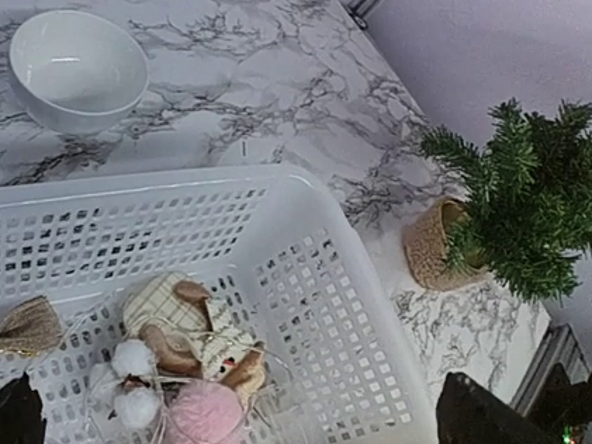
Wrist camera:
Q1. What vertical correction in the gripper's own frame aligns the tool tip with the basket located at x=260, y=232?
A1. down: 12.2 centimetres

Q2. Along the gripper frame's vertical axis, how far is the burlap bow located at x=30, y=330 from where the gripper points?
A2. down: 13.2 centimetres

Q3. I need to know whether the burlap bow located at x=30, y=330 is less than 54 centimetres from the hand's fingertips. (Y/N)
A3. Y

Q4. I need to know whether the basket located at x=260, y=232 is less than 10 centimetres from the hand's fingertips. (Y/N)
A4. N

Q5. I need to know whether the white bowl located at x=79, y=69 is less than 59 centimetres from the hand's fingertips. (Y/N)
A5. Y

